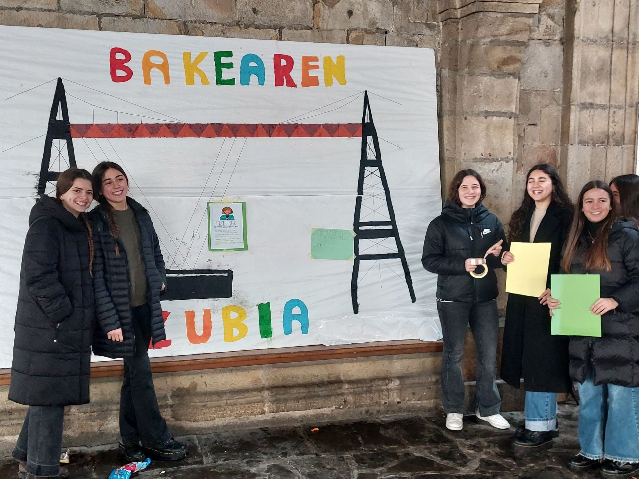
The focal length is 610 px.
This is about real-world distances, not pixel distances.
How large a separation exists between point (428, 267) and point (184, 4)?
7.44 feet

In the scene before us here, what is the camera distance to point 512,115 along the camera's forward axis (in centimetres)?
429

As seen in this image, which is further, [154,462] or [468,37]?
[468,37]

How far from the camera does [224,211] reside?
155 inches

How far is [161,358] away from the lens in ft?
12.6

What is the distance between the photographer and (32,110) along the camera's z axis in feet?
11.8

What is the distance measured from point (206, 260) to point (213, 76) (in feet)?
3.85

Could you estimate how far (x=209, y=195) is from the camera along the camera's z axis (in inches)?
153

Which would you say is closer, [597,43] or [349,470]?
[349,470]

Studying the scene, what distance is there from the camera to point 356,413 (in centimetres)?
420

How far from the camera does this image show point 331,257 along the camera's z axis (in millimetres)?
4117

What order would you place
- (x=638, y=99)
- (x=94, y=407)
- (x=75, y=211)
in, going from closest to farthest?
(x=75, y=211) → (x=94, y=407) → (x=638, y=99)

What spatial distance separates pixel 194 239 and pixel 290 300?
0.75m

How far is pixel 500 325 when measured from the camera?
4.38 meters

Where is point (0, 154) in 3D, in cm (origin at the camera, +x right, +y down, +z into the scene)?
(-186, -50, 356)

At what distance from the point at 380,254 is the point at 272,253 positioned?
2.47ft

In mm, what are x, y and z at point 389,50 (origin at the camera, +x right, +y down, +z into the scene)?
(477, -1290, 4164)

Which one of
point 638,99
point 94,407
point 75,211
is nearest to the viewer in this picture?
point 75,211

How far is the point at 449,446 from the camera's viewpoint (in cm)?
374

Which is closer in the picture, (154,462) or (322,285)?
(154,462)

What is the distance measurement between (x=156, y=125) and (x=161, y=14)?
2.33 ft

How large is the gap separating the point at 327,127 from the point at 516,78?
1397 millimetres

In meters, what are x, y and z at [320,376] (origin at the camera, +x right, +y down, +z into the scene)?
(0.01, 0.93, 4.14)
